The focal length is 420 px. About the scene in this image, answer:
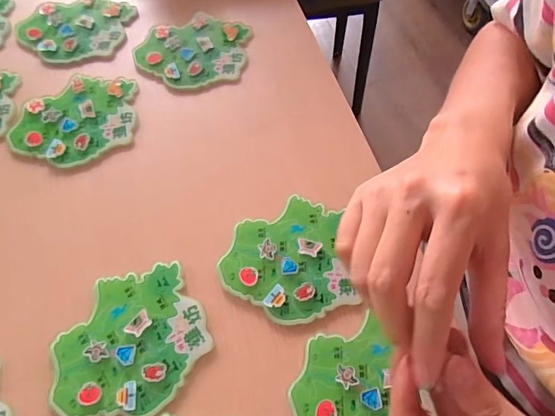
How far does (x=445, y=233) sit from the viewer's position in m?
0.18

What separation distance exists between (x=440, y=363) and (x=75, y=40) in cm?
44.3

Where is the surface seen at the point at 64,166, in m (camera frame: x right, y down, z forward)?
(-0.185, -0.036, 0.364)

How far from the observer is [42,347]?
29.7cm

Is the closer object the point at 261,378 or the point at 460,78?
the point at 261,378

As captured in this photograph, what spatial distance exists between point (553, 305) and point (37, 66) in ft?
1.58

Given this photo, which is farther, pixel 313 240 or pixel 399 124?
pixel 399 124

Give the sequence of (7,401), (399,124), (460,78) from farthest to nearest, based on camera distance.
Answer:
1. (399,124)
2. (460,78)
3. (7,401)

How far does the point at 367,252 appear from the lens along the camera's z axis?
20.8 centimetres

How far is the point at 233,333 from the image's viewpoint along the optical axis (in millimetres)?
302

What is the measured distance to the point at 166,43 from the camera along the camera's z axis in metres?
0.42

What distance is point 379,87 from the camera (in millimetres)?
1317

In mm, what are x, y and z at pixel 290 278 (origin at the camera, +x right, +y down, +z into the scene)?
(10, 54, 317)

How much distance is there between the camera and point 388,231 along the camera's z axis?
0.20 metres

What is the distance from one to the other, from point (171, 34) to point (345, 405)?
382 mm

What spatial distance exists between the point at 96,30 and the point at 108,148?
0.496 ft

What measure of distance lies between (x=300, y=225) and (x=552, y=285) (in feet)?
0.57

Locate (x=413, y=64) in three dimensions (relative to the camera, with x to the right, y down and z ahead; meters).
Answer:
(0.469, -0.495, 1.430)

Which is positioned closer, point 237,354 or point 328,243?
point 237,354

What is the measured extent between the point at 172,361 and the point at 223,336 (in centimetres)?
3.8

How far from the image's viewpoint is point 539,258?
0.26 m

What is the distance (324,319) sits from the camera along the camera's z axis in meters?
0.31

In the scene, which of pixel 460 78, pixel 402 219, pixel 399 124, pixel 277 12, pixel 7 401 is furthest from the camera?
pixel 399 124
